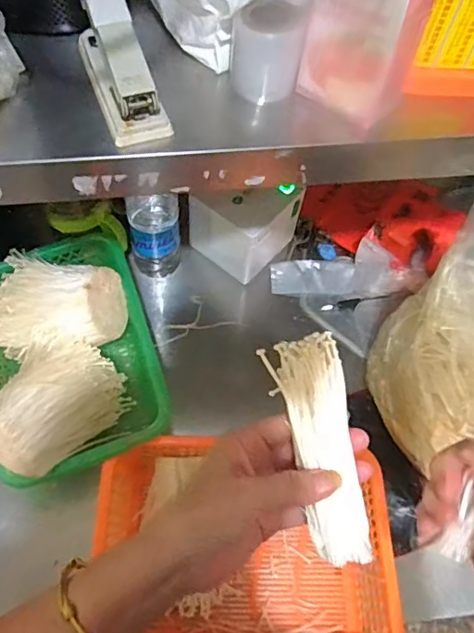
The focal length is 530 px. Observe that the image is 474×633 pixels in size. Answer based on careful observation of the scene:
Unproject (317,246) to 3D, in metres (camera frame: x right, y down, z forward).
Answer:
(0.111, -0.097, 0.734)

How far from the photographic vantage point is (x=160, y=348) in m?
0.682

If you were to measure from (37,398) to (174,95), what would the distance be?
0.326 m

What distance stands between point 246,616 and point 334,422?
0.289 meters

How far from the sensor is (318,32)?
1.090ft

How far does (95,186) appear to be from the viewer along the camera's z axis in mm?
356

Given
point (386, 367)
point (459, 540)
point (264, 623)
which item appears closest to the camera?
point (459, 540)

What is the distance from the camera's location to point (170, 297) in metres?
0.675

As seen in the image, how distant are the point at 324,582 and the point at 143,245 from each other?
41.8cm

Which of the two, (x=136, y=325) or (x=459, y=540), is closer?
(x=459, y=540)

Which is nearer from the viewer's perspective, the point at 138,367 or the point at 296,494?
the point at 296,494

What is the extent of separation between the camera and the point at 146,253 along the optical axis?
2.102 ft

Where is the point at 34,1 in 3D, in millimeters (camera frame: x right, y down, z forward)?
(-150, -233, 370)

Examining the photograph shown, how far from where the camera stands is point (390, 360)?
0.588 meters

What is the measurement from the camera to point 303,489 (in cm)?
32.9

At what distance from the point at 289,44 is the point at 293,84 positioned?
30 mm

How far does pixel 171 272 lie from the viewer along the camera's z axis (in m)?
0.661

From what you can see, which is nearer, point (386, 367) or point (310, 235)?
point (386, 367)

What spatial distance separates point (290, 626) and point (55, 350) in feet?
1.169

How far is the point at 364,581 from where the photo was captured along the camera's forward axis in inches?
21.78

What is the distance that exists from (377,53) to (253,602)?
19.39 inches

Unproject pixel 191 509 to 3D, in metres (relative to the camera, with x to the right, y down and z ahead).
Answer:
(-0.028, 0.115, 0.322)

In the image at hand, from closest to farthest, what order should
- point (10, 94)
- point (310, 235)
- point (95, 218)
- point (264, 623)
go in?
point (10, 94)
point (264, 623)
point (95, 218)
point (310, 235)
